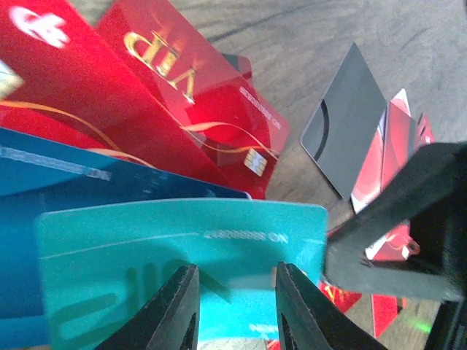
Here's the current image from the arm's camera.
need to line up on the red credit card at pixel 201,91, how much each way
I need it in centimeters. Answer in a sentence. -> Slide 1.4cm left and 5.6cm up.
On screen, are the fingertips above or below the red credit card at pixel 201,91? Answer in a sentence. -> The fingertips appear below the red credit card at pixel 201,91 in the image.
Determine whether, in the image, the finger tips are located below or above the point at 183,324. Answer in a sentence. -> In the image, the finger tips are above the point at 183,324.
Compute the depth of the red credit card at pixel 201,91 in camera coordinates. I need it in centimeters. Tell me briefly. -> Roughly 10.6cm from the viewpoint.
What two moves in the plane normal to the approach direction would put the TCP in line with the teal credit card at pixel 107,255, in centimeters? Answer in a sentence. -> The move is 3.8cm left and 1.6cm up.
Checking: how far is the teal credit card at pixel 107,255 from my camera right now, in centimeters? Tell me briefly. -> Approximately 8.3cm.
